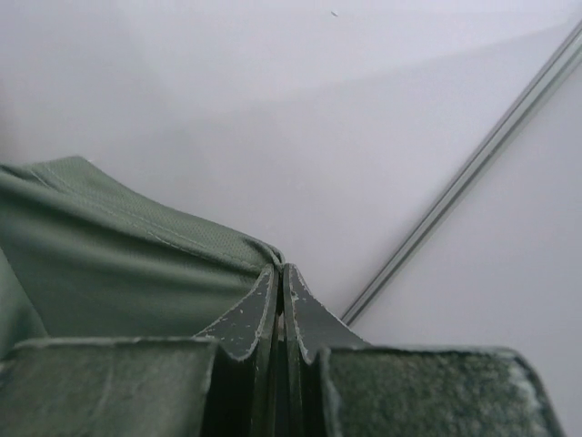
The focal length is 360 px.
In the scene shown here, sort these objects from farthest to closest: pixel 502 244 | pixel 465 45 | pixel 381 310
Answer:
pixel 381 310, pixel 502 244, pixel 465 45

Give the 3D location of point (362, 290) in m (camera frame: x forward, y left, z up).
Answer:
(0.898, -0.180, -0.174)

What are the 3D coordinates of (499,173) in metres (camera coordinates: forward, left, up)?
(0.667, -0.394, 0.091)

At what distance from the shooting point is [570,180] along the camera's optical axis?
0.645 meters

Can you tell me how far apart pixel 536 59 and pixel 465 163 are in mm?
211

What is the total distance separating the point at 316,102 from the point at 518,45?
36.6 cm

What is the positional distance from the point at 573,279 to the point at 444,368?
87.6 cm

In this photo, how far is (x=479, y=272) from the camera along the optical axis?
2.428 feet

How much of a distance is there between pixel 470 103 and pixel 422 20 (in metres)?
0.177

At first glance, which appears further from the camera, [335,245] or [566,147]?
[335,245]

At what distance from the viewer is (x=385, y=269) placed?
2.760 ft

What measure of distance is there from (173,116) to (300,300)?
74.8 centimetres

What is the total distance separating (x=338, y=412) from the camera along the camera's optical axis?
1.21 inches

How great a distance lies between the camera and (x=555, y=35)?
0.601 m

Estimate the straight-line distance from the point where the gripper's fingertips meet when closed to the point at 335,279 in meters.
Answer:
0.765

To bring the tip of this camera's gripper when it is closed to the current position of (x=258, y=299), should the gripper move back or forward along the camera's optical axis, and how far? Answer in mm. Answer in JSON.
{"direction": "back", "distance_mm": 48}

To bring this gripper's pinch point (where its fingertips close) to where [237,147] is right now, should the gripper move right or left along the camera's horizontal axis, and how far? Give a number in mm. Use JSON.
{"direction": "left", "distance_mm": 111}

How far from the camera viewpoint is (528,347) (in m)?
0.781

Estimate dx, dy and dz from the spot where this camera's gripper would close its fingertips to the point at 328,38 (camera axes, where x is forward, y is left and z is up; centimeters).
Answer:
(50.5, -7.4, 35.8)

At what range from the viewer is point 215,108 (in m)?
0.740

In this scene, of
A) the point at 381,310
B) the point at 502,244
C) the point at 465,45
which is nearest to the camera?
the point at 465,45

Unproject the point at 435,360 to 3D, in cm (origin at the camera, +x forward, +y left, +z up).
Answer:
(3.3, -1.3, -1.3)

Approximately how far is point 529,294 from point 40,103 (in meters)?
1.132

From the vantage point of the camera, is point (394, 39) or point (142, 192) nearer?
point (394, 39)

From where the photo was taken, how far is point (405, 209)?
0.788 meters

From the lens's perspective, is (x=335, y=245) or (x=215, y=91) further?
(x=335, y=245)

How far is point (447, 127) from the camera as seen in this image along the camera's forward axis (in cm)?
69.7
